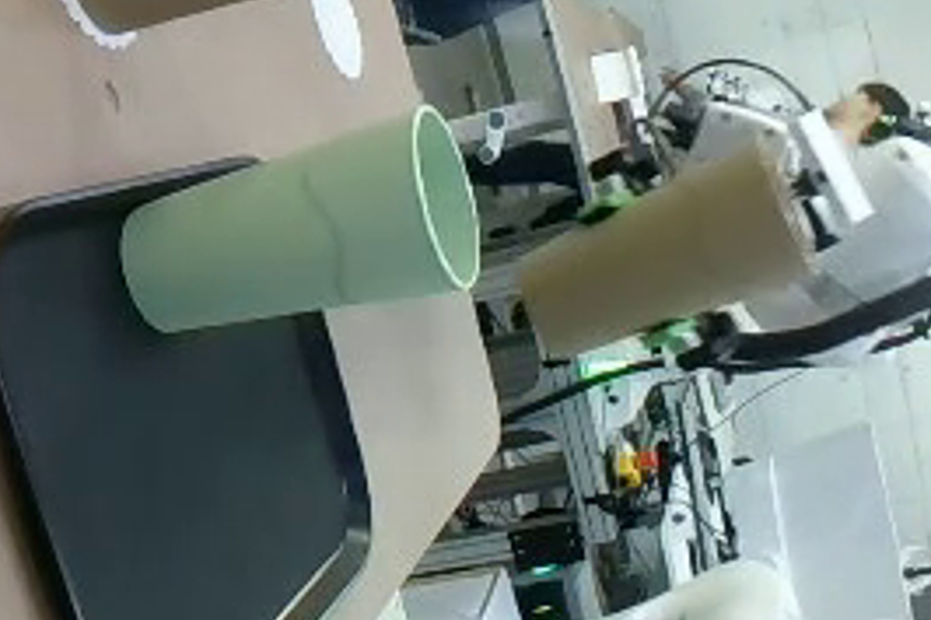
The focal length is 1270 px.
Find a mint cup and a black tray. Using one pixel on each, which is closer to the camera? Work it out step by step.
Mint cup: at (362, 218), depth: about 55.0 cm
Black tray: at (190, 464), depth: about 62.9 cm
Depths: 55.0 < 62.9
Answer: mint cup
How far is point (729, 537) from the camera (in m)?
2.885
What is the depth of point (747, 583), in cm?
102.3
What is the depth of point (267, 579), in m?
0.680
